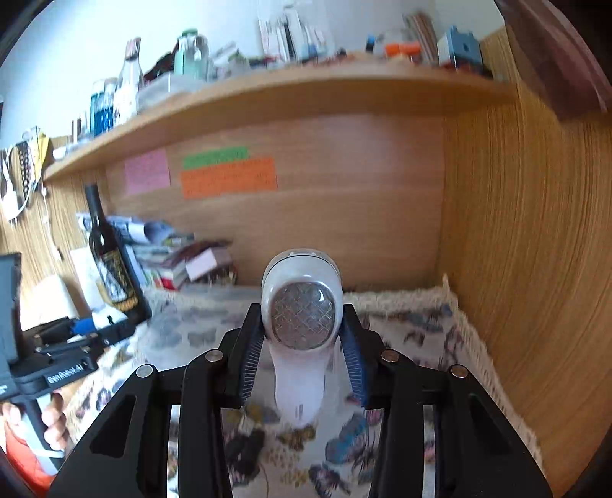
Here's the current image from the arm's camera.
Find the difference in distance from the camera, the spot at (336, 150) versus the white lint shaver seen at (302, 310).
26.6 centimetres
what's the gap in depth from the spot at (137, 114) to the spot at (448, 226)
17.9 centimetres
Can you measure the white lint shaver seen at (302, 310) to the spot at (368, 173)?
34.2 centimetres
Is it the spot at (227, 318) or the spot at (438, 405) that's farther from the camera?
the spot at (227, 318)
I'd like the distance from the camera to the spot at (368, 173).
38.3 centimetres
